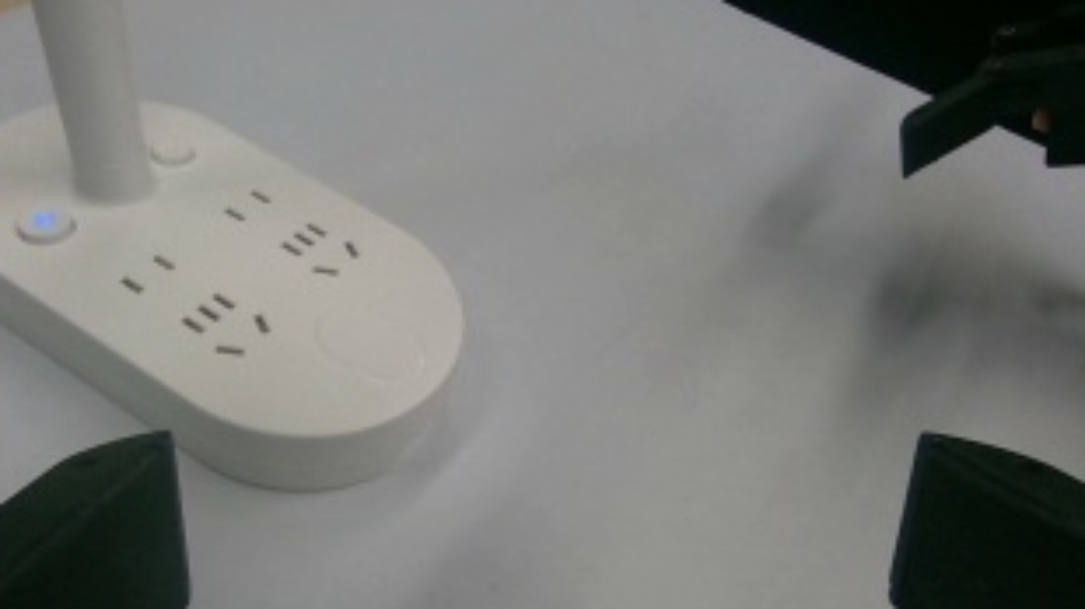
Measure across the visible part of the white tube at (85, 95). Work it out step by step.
Physical span ~ 2.1 cm
Edges: (58, 101), (134, 86)
Span in the image = sqrt((134 - 58)**2 + (101 - 86)**2) = 77 px
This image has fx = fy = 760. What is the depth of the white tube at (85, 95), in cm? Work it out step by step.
Distance from the camera = focal length * physical span / span in the image = 760 * 2.1 / 77 = 20.7 cm
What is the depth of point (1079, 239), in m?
0.408
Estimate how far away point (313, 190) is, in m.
0.266
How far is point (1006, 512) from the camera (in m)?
0.065
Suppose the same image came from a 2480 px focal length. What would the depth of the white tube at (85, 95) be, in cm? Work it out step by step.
Distance from the camera = focal length * physical span / span in the image = 2480 * 2.1 / 77 = 67.6 cm
